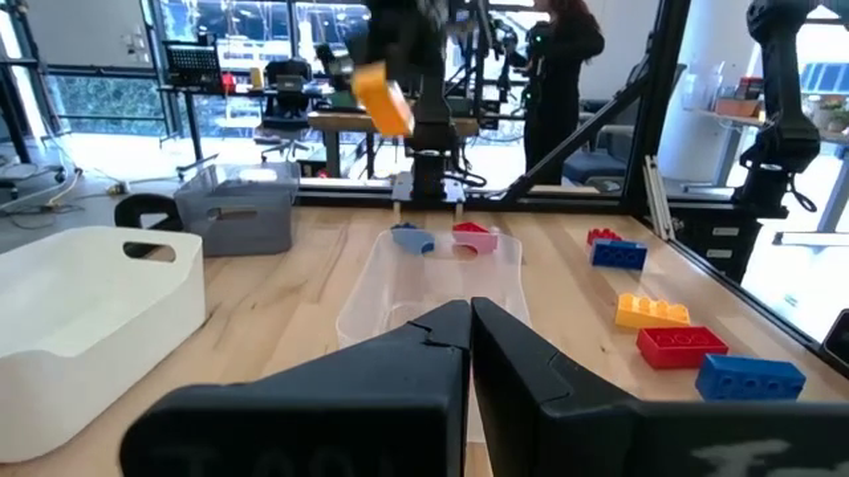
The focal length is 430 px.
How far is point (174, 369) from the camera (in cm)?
35.4
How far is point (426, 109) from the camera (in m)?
0.69
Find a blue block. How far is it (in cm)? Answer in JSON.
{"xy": [738, 378], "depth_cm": 33.2}
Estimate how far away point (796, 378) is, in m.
0.33
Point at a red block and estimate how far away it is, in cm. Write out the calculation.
Location: (673, 346)
Edge pixels: (682, 327), (682, 367)
Size in pixels = 367 - 327 = 40 px
Physical size: about 3.7 cm
Depth = focal length * physical size / size in pixels = 430 * 3.7 / 40 = 39.8 cm
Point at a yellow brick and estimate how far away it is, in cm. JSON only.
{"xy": [641, 312], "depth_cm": 43.2}
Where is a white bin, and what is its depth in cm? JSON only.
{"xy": [101, 309], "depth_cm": 41.3}
